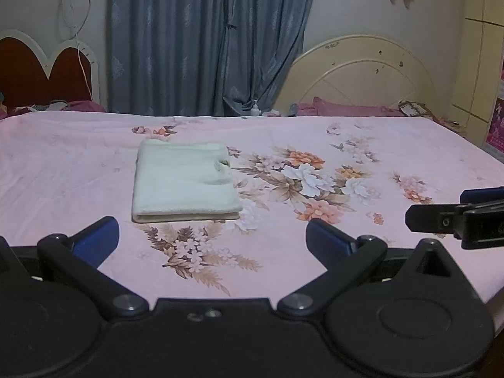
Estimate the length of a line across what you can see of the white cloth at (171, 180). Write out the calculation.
Real span ≈ 18.5 cm
Opposite edges: (135, 180), (232, 180)
Span in the image = 232 - 135 = 97 px
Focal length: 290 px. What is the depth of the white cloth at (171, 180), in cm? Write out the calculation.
Depth = focal length · real span / span in the image = 290 · 18.5 / 97 = 55.3 cm
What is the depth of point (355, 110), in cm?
201.9
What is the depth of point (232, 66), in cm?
191.6
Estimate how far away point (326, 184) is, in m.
0.595
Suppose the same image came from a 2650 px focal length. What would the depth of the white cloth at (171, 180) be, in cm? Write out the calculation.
Depth = focal length · real span / span in the image = 2650 · 18.5 / 97 = 505.4 cm
